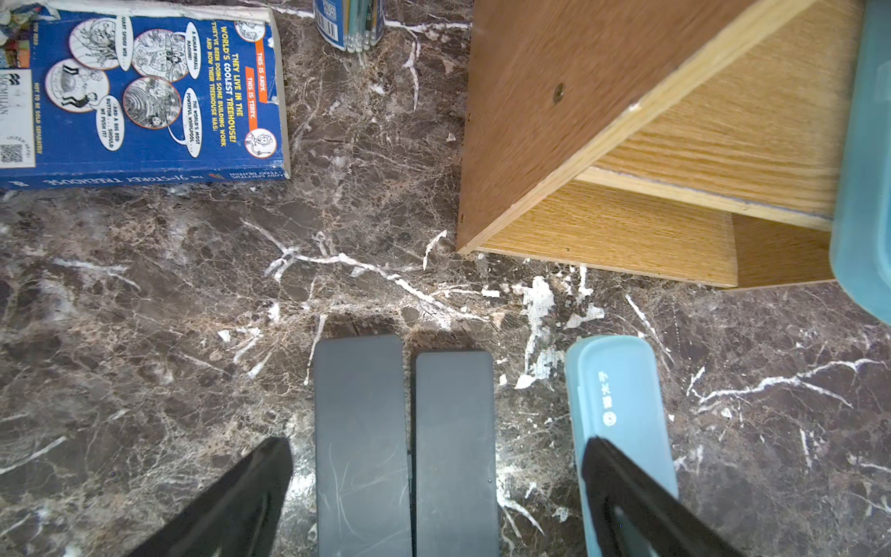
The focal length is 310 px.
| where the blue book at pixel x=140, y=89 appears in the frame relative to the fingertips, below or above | Above |
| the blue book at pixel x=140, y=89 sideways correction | Left: 22.3 cm |
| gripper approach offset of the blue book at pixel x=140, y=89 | 20.8 cm |
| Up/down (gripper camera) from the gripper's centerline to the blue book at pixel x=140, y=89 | Up |
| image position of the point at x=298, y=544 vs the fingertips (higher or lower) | Lower |
